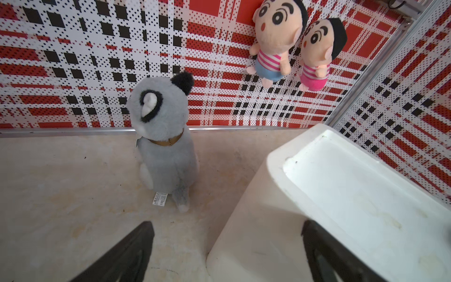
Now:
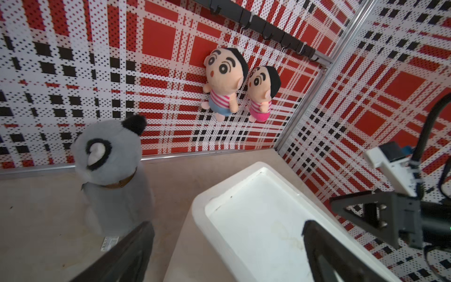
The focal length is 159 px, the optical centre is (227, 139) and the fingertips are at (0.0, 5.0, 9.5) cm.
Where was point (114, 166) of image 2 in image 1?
[165, 121]
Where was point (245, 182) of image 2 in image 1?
[310, 146]
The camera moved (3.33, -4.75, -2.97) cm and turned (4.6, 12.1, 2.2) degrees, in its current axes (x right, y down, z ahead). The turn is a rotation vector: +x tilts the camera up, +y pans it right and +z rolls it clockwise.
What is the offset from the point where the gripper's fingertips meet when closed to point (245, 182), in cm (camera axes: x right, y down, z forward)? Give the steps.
In image 1: (310, 146)
Lens distortion: small
Without the rotation = (310, 146) rotated by (-4.6, -12.1, -2.2) degrees = (272, 155)
Shift in x = 272 − 245 = 27 px
Pixels from centre = 272 − 227 = 45 px
Depth = (focal length × move right − pixels from centre × move ahead) ÷ shift = (159 × 3.33 − 45 × (-2.97)) ÷ 27 = (529.47 − (-133.65)) ÷ 27 = 663.12 ÷ 27 = 24.6 cm
Right of the camera ≈ 2.7 cm
Down from the camera ≈ 6.3 cm
From the fingertips = (right, down, depth) − fingertips = (2.7, 6.3, 24.6) − (0.0, 5.0, 9.5) = (2.7, 1.3, 15.1) cm
Is that point where the fingertips would close? no
